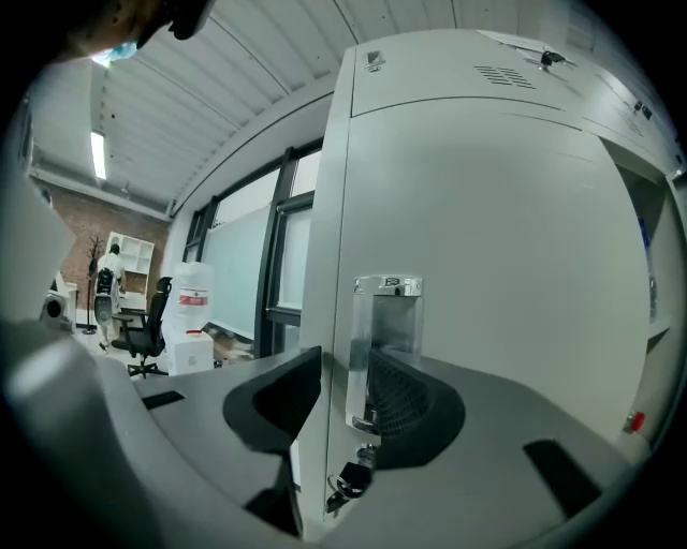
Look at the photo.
Input: Does the camera see point (279, 257) at a greater distance than the handle @ (385, 337)? Reply YES or NO.
Output: YES.
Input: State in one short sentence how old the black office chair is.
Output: I can't tell the chair's age from this photo.
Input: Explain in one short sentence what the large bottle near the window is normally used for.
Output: It normally holds drinking water for a dispenser.
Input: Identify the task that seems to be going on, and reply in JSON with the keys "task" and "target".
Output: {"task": "gripping the handle, probably to open or close the door", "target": "cabinet door handle"}
